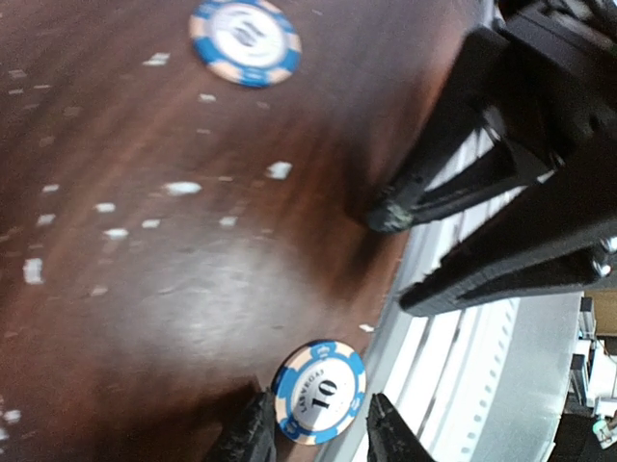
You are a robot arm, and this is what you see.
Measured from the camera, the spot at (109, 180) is 7 cm away.
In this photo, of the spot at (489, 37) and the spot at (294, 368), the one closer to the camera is the spot at (489, 37).
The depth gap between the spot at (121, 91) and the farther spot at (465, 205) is 4 cm.
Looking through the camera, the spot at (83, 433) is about 6 cm away.
